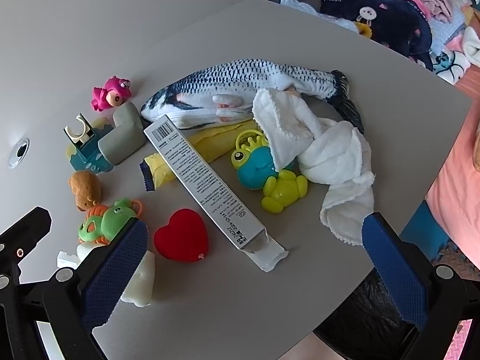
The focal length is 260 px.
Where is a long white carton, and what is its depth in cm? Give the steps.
Location: (227, 210)
Opposite edges: (200, 206), (225, 184)
Span in pixels = √((225 - 200)² + (206 - 184)²) = 33 px
Real span ≈ 2.7 cm
Distance = focal length × real span / span in pixels = 260 × 2.7 / 33 = 21.3 cm
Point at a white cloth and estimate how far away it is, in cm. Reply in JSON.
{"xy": [333, 153], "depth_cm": 20.5}
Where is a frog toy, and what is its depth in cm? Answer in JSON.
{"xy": [104, 222], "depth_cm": 20.6}
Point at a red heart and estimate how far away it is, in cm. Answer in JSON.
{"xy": [182, 239], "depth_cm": 19.9}
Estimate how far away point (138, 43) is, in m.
0.433
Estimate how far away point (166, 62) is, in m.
0.399
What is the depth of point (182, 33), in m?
0.456
